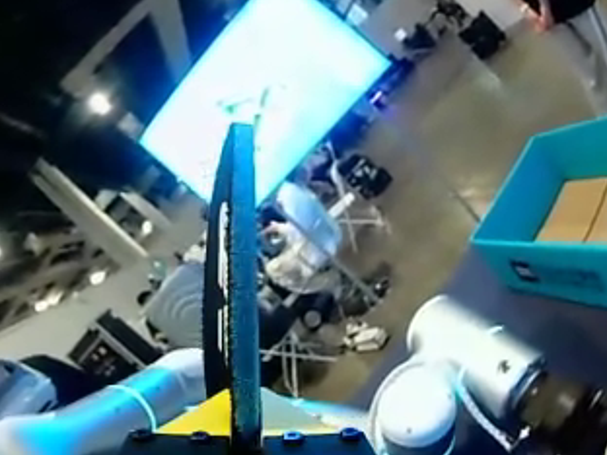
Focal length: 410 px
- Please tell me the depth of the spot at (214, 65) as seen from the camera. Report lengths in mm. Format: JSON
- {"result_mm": 1660}
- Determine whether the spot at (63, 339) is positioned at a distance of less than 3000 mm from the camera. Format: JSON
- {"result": false}
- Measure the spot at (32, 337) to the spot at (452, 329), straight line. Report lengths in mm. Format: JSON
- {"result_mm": 5497}
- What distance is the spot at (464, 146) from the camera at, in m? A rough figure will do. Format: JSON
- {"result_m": 3.85}
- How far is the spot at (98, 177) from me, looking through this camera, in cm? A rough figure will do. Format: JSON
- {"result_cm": 636}
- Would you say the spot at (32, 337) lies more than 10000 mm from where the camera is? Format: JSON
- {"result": false}
